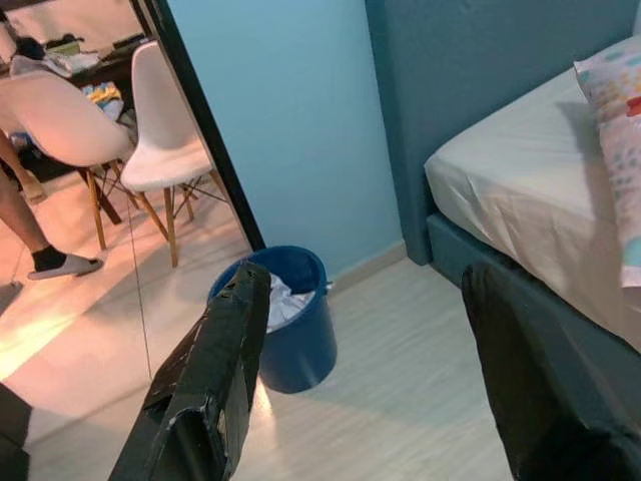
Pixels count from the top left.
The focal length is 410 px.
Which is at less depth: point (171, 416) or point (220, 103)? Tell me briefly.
Pretty sure it's point (171, 416).

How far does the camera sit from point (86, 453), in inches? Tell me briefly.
That's 40.4 inches.

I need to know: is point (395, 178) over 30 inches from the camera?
Yes

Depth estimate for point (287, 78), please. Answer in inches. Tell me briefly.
I'd say 34.7 inches.

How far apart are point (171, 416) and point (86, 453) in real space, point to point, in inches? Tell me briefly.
I'd say 48.6 inches.

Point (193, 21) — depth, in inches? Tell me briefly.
Roughly 29.9 inches.

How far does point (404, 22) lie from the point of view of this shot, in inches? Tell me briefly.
34.8 inches from the camera.

